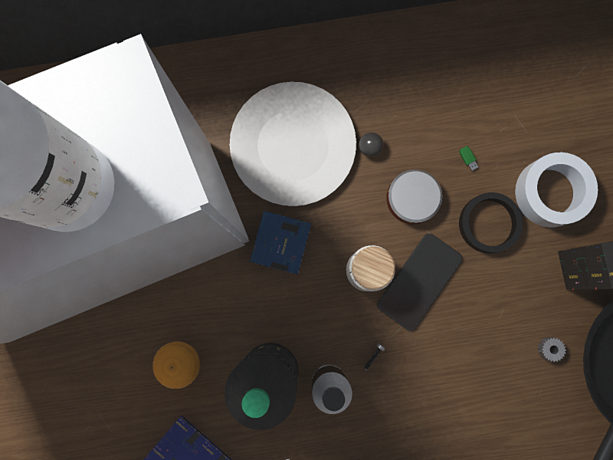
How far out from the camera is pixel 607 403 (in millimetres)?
1014

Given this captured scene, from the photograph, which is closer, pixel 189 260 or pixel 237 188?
pixel 189 260

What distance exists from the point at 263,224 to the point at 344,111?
225mm

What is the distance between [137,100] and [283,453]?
63.0cm

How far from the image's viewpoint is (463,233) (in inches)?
40.46

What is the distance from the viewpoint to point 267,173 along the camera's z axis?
1050 mm

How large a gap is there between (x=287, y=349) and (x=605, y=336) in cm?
50.4

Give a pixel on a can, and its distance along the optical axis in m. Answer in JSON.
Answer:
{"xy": [414, 196], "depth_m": 1.017}

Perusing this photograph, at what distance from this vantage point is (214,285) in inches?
40.84

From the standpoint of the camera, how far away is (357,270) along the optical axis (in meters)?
0.933

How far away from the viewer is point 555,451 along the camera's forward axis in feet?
3.322

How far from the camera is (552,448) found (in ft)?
3.324

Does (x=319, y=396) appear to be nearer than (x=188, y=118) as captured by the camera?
No

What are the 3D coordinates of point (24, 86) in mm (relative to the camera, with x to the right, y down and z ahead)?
(-268, -136, 614)

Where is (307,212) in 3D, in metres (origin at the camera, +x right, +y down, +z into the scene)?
(0.002, -0.028, 1.049)

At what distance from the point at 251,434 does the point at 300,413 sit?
0.273 ft

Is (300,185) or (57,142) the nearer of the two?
(57,142)

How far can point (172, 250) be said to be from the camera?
2.556 feet
